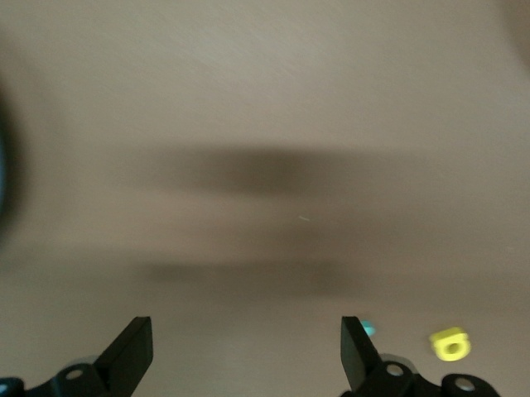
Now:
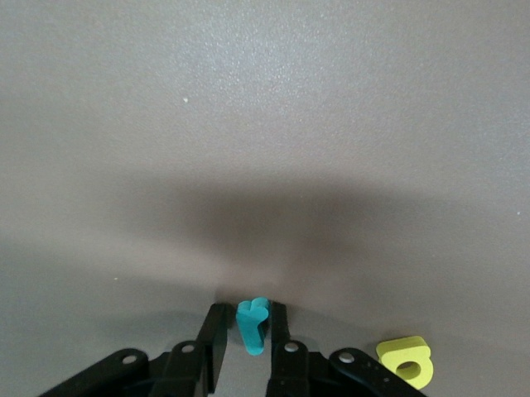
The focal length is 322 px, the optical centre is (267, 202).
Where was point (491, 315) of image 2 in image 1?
[500, 307]
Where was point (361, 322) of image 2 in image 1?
[420, 324]
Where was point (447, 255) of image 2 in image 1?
[469, 278]
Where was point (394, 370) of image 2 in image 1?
[442, 350]
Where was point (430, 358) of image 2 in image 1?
[468, 340]
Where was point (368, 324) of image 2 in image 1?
[425, 325]
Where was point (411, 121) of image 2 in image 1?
[440, 208]
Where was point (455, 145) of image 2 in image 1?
[468, 217]
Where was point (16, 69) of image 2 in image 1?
[198, 218]
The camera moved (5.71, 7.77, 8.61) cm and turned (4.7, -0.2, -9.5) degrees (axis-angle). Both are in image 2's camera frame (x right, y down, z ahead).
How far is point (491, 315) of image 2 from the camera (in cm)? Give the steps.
In image 1: (500, 307)
Lens distortion: small
Without the rotation = (500, 307) rotated by (-4.7, 0.2, 9.5) degrees = (487, 376)
Shift in y = 376 − 315 = 61 px
Pixels from centre = 376 − 202 = 174 px
Depth = (focal length × move down − pixels from centre × move ahead) ÷ shift = (322 × 7.77 − 174 × 8.61) ÷ 61 = (2501.94 − 1498.14) ÷ 61 = 1003.8 ÷ 61 = 16.5 cm
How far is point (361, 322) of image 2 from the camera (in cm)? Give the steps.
In image 1: (420, 324)
Lens distortion: small
Without the rotation = (420, 324) rotated by (-4.7, 0.2, 9.5) degrees = (402, 380)
Shift in y = 380 − 322 = 58 px
Pixels from centre = 380 − 202 = 178 px
Depth = (focal length × move down − pixels from centre × move ahead) ÷ shift = (322 × 7.77 − 178 × 8.61) ÷ 58 = (2501.94 − 1532.58) ÷ 58 = 969.36 ÷ 58 = 16.7 cm
